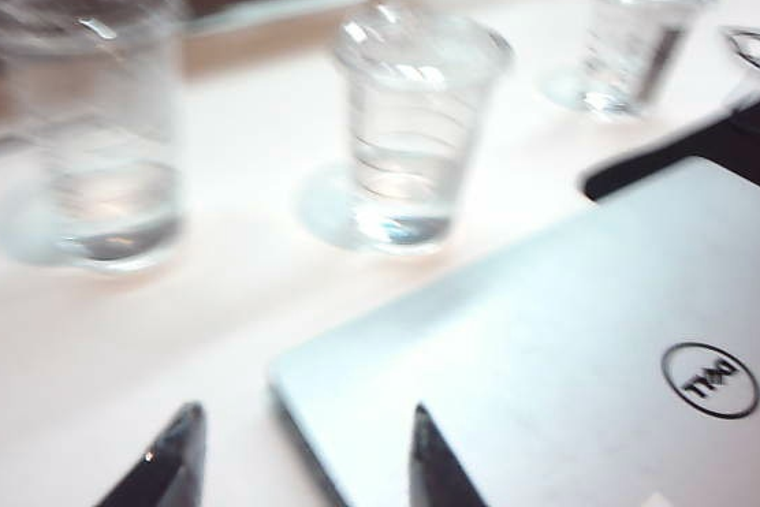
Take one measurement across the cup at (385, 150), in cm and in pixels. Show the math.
True size ≈ 14.2 cm
Opposite edges: (356, 231), (436, 14)
Size in pixels = √((436 - 356)² + (231 - 14)²) = 231 px
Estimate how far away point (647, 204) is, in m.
0.389
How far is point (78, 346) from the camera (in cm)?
31.2
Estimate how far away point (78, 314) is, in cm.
33.1
